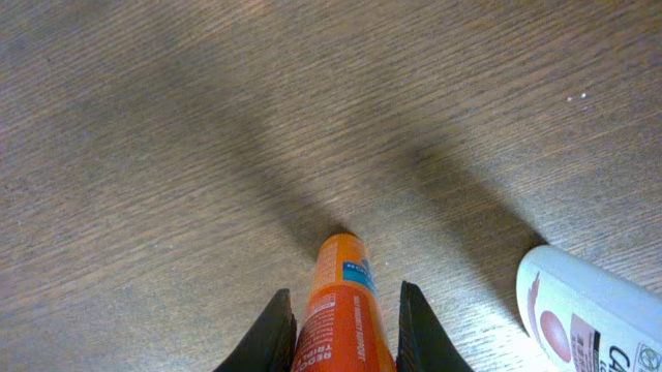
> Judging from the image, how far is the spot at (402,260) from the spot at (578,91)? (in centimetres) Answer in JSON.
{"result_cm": 13}
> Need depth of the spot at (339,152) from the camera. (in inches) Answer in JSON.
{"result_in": 7}
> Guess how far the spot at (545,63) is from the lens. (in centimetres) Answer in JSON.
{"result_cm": 17}
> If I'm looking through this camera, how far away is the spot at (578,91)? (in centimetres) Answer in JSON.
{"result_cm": 17}
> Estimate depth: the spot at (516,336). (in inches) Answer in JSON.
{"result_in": 7}
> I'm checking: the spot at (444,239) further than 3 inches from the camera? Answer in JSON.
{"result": true}
